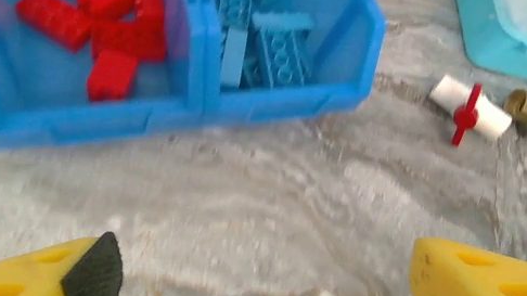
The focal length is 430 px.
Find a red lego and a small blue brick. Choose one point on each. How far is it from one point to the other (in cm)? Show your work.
Red lego: pixel (45, 11), depth ≈ 37.8 cm
Small blue brick: pixel (278, 49), depth ≈ 38.9 cm
Difference in the image plane ≈ 21.2 cm
Depth difference = 38.9 - 37.8 = 1.1 cm
Total distance = sqrt(difference in the image plane^2 + depth difference^2) = sqrt(21.2^2 + 1.1^2) = 21.2 cm
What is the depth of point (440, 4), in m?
0.563
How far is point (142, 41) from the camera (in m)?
0.385
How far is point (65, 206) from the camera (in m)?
0.325
